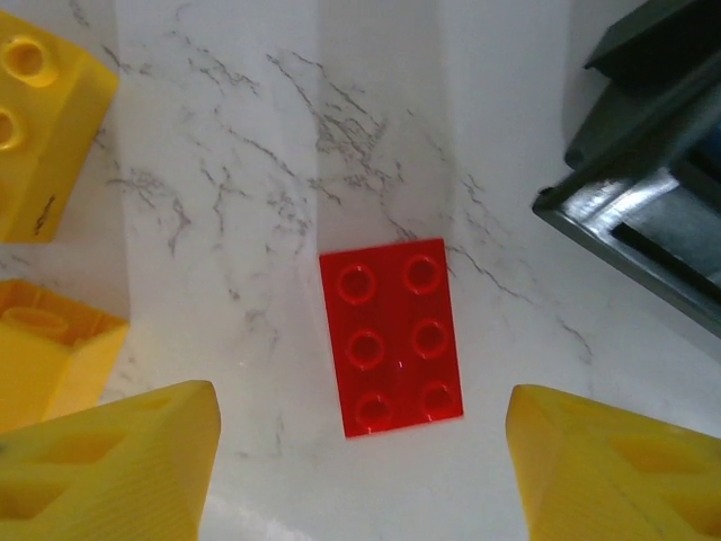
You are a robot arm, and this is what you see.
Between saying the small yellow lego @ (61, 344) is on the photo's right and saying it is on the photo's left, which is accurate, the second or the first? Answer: the second
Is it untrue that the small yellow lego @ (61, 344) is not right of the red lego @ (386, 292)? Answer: no
